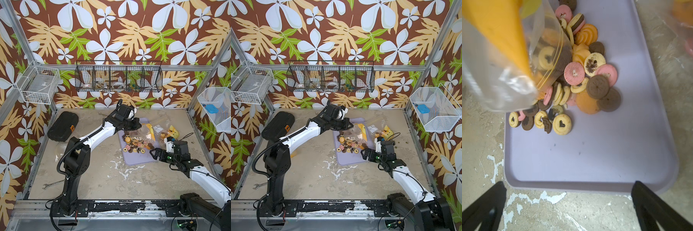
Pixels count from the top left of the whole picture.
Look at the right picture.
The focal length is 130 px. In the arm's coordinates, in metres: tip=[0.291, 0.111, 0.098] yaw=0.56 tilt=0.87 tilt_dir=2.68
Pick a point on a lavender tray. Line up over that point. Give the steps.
Lavender tray: pixel (584, 156)
Going straight down, the gripper lands at: (603, 173)
Gap right in the picture ≈ -0.027 m
Gap up in the picture ≈ 0.019 m
Picture right, in the arm's axes = (cos(yaw), sin(yaw)) = (cos(0.56), sin(0.56)) = (0.847, 0.531)
Picture up, in the arm's axes = (-sin(yaw), cos(yaw)) = (-0.531, 0.847)
Move = gap right × picture right + gap up × picture up = -0.027 × (0.847, 0.531) + 0.019 × (-0.531, 0.847) = (-0.033, 0.002) m
Target = tip + move = (0.291, 0.111) + (-0.033, 0.002) = (0.258, 0.113) m
Length of the move = √((-0.033)² + 0.002²) = 0.033 m
Lined up already (within 0.02 m)? 0.033 ≥ 0.02, so no
